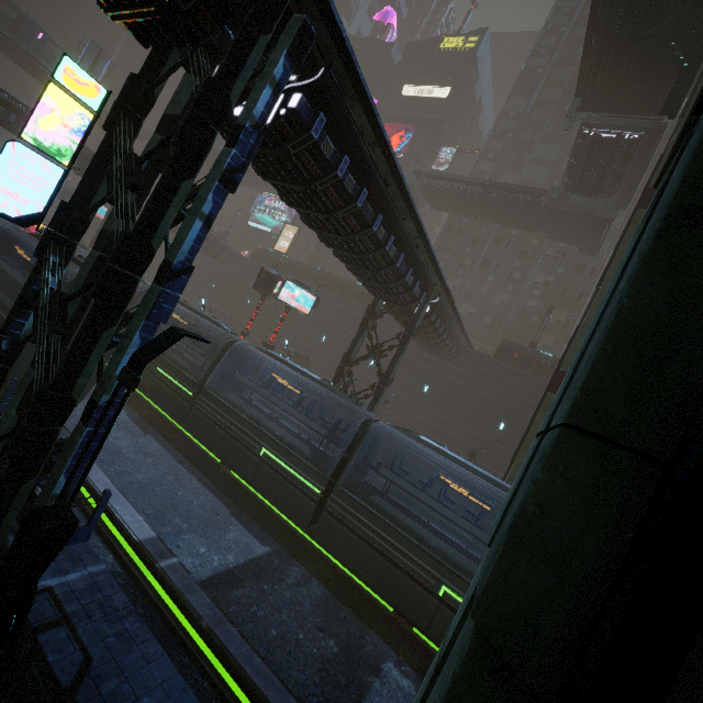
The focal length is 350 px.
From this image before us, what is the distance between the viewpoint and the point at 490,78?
5597 centimetres

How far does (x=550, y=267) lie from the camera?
37594 mm

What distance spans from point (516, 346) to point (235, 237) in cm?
5128

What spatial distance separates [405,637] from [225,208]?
74899 millimetres

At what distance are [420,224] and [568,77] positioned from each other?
49225mm

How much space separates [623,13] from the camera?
17.5 meters

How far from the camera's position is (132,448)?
15.0m

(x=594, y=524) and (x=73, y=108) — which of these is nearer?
(x=594, y=524)

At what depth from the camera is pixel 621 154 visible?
24.7 m

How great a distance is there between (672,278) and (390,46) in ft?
241

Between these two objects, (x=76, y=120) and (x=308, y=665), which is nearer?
(x=76, y=120)

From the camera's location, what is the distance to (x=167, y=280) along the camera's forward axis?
6734 millimetres

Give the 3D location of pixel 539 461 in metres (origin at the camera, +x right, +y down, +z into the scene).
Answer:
(0.91, 0.53, 1.69)

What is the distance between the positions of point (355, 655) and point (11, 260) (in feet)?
64.3

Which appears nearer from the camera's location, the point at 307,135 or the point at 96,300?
the point at 96,300

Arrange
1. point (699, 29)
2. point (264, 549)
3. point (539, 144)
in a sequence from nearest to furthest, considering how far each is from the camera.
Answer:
point (264, 549)
point (699, 29)
point (539, 144)

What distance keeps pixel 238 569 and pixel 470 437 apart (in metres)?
21.4

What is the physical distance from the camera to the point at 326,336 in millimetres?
36000

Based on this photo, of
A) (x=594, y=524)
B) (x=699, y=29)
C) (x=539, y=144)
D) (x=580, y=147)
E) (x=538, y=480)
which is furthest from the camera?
(x=539, y=144)

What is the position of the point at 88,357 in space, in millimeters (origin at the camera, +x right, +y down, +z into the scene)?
(-4599, 106, 6145)

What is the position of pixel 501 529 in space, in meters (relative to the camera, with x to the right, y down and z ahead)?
(0.84, 1.00, 1.96)

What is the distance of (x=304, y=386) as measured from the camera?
17547 millimetres

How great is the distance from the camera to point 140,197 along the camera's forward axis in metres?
8.13
